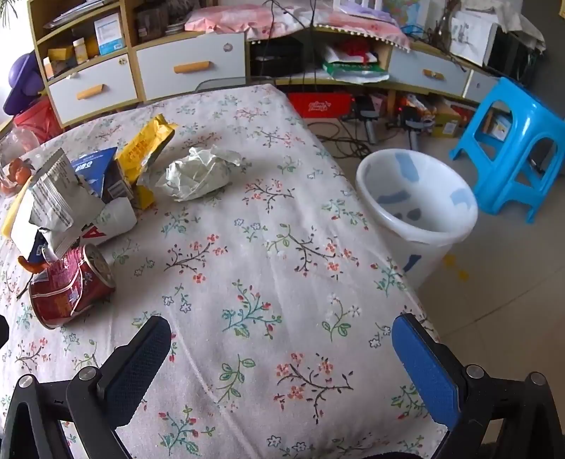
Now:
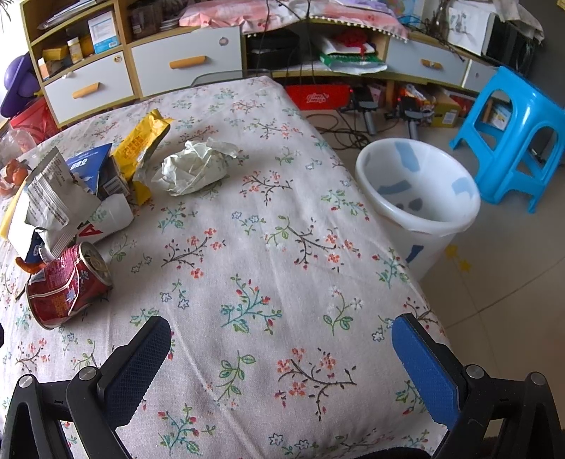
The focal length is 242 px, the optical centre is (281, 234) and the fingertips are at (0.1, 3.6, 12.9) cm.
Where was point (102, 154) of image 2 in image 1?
[107, 158]
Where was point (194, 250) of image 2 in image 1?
[196, 256]
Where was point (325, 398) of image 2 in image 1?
[322, 402]
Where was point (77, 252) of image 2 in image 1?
[81, 254]
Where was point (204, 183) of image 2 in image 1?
[207, 190]
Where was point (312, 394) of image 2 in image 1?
[310, 398]
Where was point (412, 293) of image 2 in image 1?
[409, 302]
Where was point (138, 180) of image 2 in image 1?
[142, 184]
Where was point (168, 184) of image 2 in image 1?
[172, 190]
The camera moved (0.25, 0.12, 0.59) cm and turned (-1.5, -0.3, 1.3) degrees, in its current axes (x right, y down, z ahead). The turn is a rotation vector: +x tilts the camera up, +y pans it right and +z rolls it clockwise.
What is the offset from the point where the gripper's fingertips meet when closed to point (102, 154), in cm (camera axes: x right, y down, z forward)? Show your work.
In image 1: (107, 158)
Lens distortion: too large to triangulate
Estimated depth ≈ 20.5 cm
Right of the camera ≈ -20.1 cm
Down from the camera ≈ -8.9 cm
From the fingertips = (right, down, depth) - fingertips = (-20.1, -8.9, 20.5) - (0.1, 3.6, 12.9) = (-20.2, -12.5, 7.6) cm
If I closed now, would that point be between the fingertips? no
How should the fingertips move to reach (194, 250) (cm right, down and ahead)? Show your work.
In image 1: (196, 256)
Lens distortion: small
Corrected for the turn = (196, 256) rotated by (1.5, 0.3, -1.3) degrees = (198, 251)
Shift in x = 198 - 194 = 4 px, too small to triangulate
Estimated depth ≈ 21.5 cm
Right of the camera ≈ -8.1 cm
Down from the camera ≈ 1.6 cm
From the fingertips = (right, down, depth) - fingertips = (-8.1, 1.6, 21.5) - (0.1, 3.6, 12.9) = (-8.2, -2.0, 8.6) cm
If I closed now, would that point be between the fingertips? no
